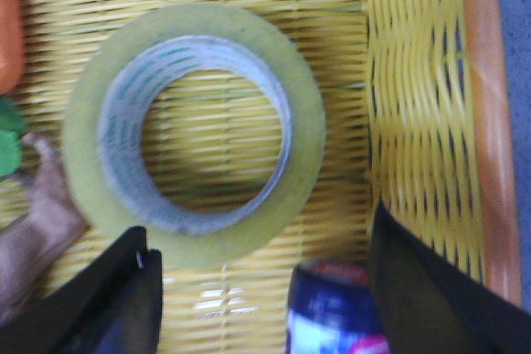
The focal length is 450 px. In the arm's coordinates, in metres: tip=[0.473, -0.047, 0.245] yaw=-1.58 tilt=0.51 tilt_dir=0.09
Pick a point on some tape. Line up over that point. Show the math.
Tape: at (194, 133)
Going straight down, the gripper lands at: (273, 236)
Error right in the image ≈ -0.042 m
Error up in the image ≈ 0.052 m
Image right, in the arm's axes = (cos(yaw), sin(yaw)) = (cos(-1.58), sin(-1.58)) = (-0.009, -1.000)
Image up, in the arm's axes = (-sin(yaw), cos(yaw)) = (1.000, -0.009)
Move = error right × image right + error up × image up = -0.042 × (-0.009, -1.000) + 0.052 × (1.000, -0.009) = (0.052, 0.042) m
New position = tip + move = (0.473, -0.047) + (0.052, 0.042) = (0.525, -0.005) m
Distance to move = √(0.052² + 0.042²) = 0.067 m
Lined up before the move (within 0.02 m)? 0.067 ≥ 0.02, so no
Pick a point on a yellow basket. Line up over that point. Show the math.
Yellow basket: at (430, 89)
Going straight down, the gripper lands at: (273, 236)
Error right in the image ≈ 0.068 m
Error up in the image ≈ 0.060 m
Image right, in the arm's axes = (cos(yaw), sin(yaw)) = (cos(-1.58), sin(-1.58)) = (-0.009, -1.000)
Image up, in the arm's axes = (-sin(yaw), cos(yaw)) = (1.000, -0.009)
Move = error right × image right + error up × image up = 0.068 × (-0.009, -1.000) + 0.060 × (1.000, -0.009) = (0.059, -0.069) m
New position = tip + move = (0.473, -0.047) + (0.059, -0.069) = (0.532, -0.116) m
Distance to move = √(0.059² + (-0.069)²) = 0.091 m
Lined up before the move (within 0.02 m)? 0.091 ≥ 0.02, so no
